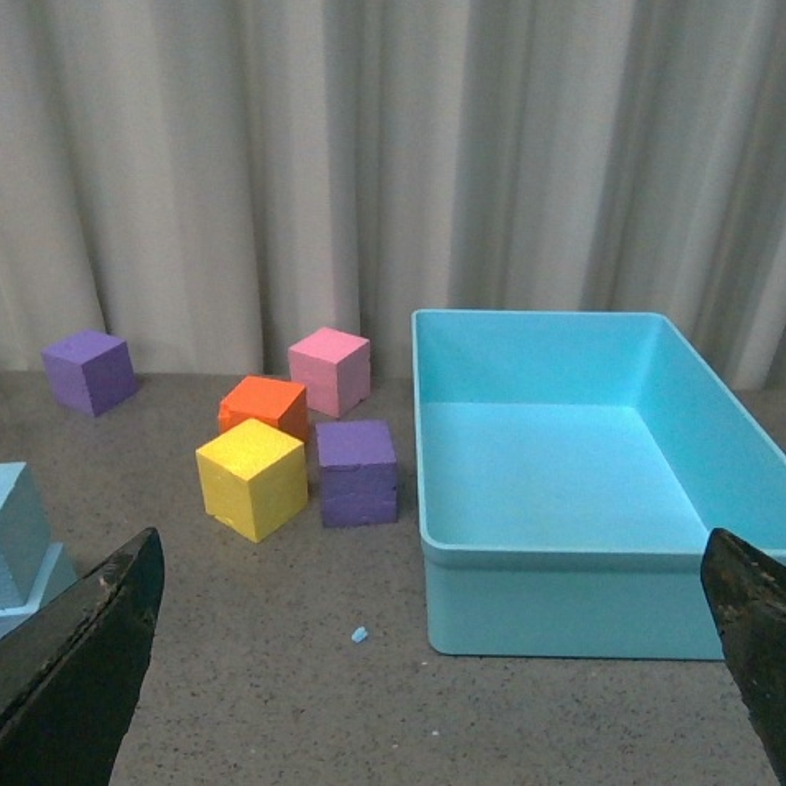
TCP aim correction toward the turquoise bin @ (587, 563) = 11.0 cm right and 18.2 cm down.
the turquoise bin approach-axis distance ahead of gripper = 18.4 cm.
